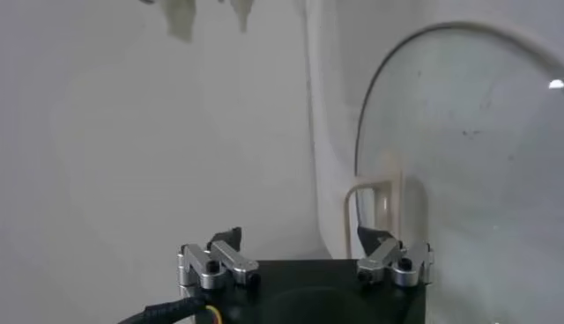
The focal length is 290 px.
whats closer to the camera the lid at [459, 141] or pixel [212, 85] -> the lid at [459, 141]
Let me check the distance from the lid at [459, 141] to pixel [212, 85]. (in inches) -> ~19.7 in
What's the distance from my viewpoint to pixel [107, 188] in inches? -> ~23.9 in
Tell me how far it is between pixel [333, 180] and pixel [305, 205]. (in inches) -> ~7.4 in
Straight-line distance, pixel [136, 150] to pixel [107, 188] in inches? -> ~4.1 in
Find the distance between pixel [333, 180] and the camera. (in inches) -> ~19.8 in
